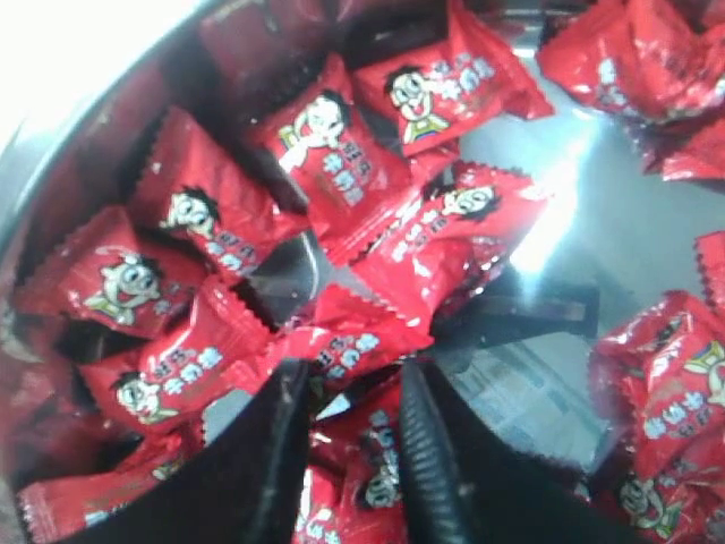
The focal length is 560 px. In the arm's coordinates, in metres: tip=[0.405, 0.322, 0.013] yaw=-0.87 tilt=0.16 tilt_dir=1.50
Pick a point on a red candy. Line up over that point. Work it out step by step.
Red candy: pixel (444, 87)
Spot straight below the gripper: (358, 395)
Offset right in the image ≈ 0.014 m
Offset up in the image ≈ 0.065 m
Image right, in the arm's axes = (cos(yaw), sin(yaw)) = (cos(-0.87), sin(-0.87)) = (0.645, -0.764)
Image up, in the arm's axes = (-sin(yaw), cos(yaw)) = (0.764, 0.645)
Move = offset right · image right + offset up · image up = 0.014 · (0.645, -0.764) + 0.065 · (0.764, 0.645) = (0.059, 0.031) m
Goal = tip + move = (0.405, 0.322) + (0.059, 0.031) = (0.464, 0.353) m
Distance to move = √(0.059² + 0.031²) = 0.067 m
Lined up to begin with (within 0.02 m)? 0.067 ≥ 0.02, so no
